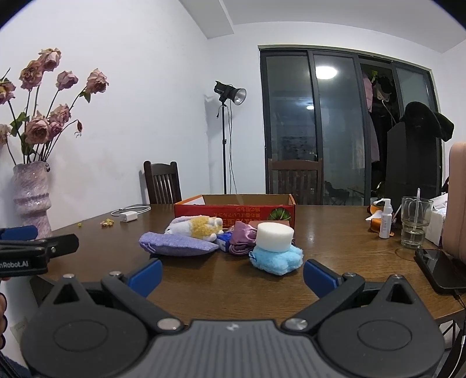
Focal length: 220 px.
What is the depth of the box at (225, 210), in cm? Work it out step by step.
Actual size ≈ 32.1 cm
Edge pixels: (174, 210), (295, 211)
Size in the image = √((295 - 174)² + (211 - 210)²) = 121 px
Distance = focal length · actual size / size in the image = 220 · 32.1 / 121 = 58.4 cm
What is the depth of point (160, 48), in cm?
115.3
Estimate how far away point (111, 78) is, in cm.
78.8
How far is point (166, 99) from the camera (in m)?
1.34
